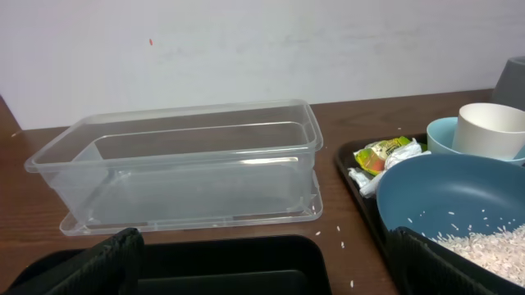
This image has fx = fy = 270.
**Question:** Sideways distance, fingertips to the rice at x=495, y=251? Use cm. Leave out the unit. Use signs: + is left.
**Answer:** -22.3

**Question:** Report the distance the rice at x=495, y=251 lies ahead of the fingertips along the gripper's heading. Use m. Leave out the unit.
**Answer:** 0.115

